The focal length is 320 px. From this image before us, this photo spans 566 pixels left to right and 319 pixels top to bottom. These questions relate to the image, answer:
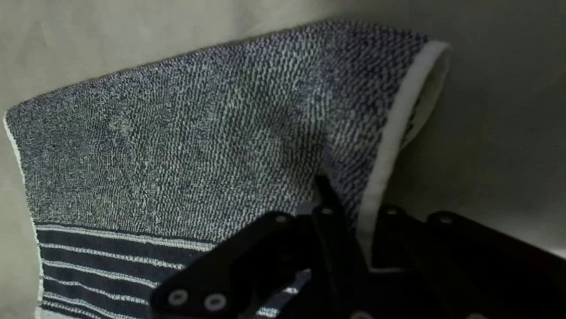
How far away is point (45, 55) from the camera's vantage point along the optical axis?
32.3cm

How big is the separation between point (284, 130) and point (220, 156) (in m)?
0.053

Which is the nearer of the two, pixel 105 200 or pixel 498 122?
pixel 498 122

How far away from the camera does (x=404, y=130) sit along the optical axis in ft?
0.449

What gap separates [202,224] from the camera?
235 mm

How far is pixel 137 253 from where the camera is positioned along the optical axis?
0.907 feet

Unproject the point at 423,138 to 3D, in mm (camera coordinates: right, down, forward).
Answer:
(73, -12, 170)

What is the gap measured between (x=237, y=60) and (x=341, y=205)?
0.377 ft

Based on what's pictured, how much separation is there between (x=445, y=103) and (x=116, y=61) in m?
0.254

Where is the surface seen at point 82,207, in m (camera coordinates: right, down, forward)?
(-0.190, 0.043, 0.306)

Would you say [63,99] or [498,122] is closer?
[498,122]

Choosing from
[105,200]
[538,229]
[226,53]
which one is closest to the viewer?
[538,229]

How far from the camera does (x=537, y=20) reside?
0.143m

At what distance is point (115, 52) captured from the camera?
0.272 metres

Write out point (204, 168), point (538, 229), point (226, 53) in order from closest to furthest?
point (538, 229)
point (226, 53)
point (204, 168)

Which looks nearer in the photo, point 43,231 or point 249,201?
point 249,201

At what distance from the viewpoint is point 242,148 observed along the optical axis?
208mm

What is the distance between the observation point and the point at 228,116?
0.210 meters

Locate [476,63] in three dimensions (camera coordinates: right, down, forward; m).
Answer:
(0.092, -0.046, 0.155)

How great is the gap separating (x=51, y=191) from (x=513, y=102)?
0.387 metres

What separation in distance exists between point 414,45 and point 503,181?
78 millimetres

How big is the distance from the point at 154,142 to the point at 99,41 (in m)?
0.113

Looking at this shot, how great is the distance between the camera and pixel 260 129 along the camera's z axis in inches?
7.85
